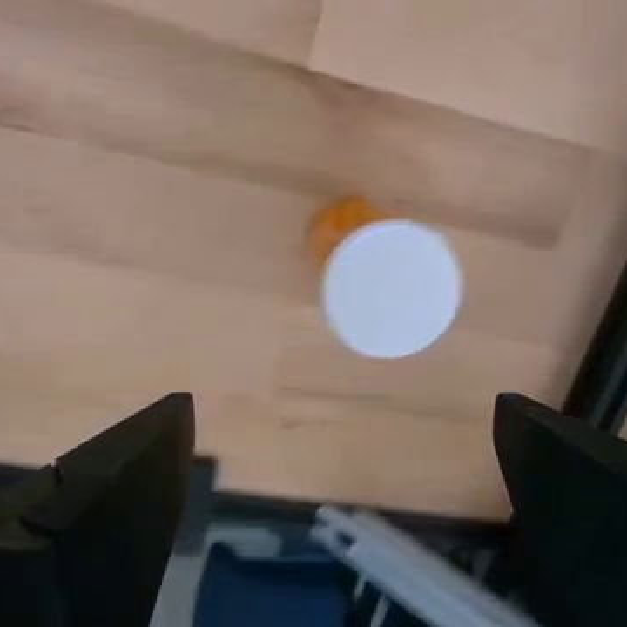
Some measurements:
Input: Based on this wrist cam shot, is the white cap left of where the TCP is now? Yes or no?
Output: No.
